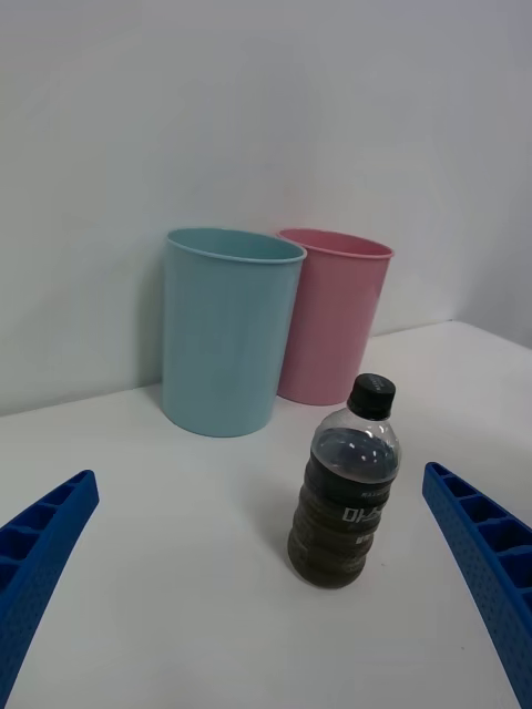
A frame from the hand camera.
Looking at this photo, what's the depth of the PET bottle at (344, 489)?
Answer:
0.317 m
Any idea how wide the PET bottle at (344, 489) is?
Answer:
0.065 m
